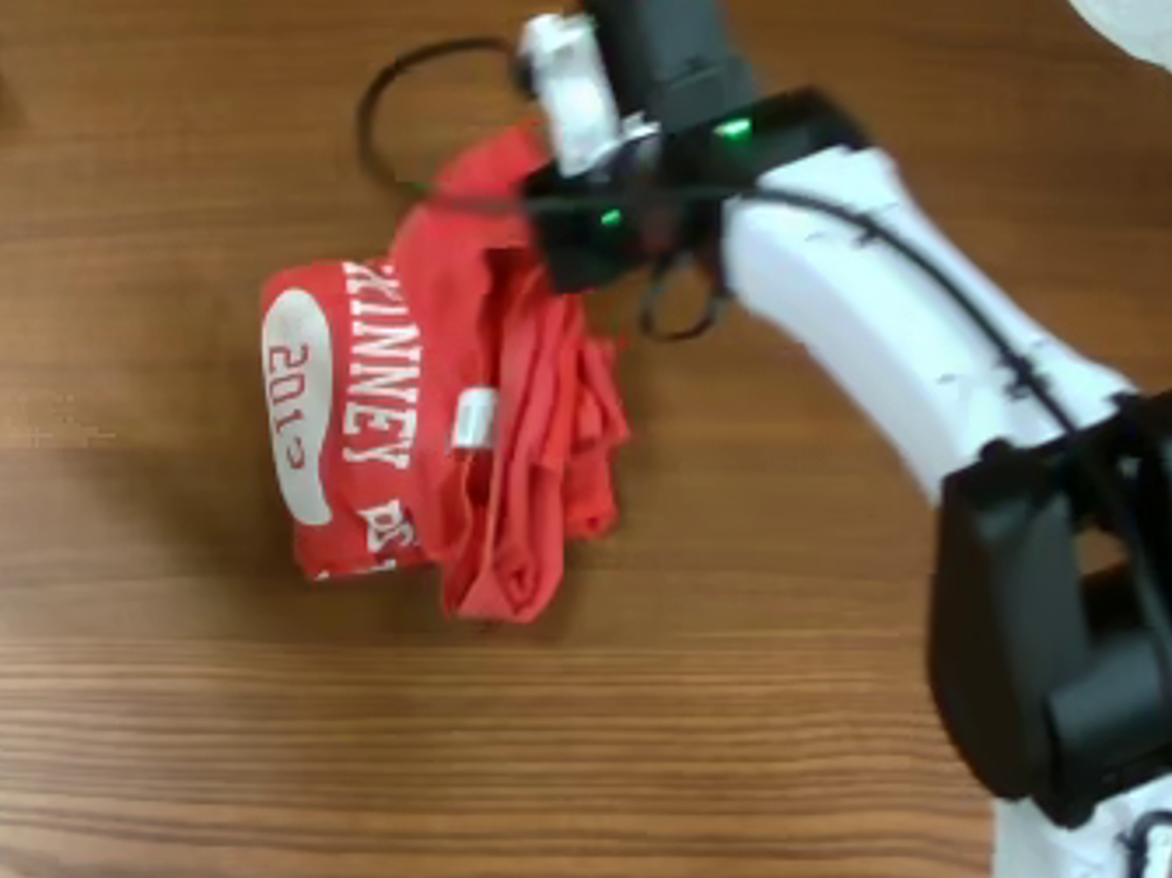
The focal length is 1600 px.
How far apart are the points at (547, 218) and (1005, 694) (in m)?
0.387
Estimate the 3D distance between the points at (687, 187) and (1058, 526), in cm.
23.3
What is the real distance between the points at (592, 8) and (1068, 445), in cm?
32.5
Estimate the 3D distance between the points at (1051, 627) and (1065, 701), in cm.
2.9
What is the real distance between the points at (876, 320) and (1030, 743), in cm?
15.7
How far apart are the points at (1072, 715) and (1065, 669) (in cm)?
1.8
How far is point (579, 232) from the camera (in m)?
0.817
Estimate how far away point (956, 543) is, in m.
0.508
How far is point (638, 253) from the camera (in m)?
0.791
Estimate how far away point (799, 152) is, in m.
0.635
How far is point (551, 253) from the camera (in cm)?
81.3
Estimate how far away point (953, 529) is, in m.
0.507
